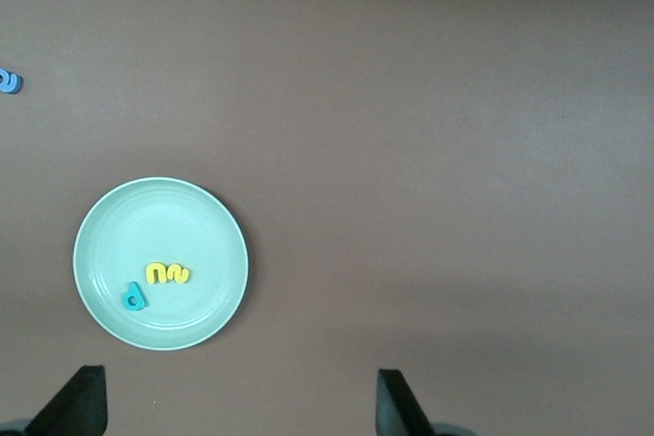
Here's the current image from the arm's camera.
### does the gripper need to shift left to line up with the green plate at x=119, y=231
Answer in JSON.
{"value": true}

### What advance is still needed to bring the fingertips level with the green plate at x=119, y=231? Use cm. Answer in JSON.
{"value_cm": 37.5}

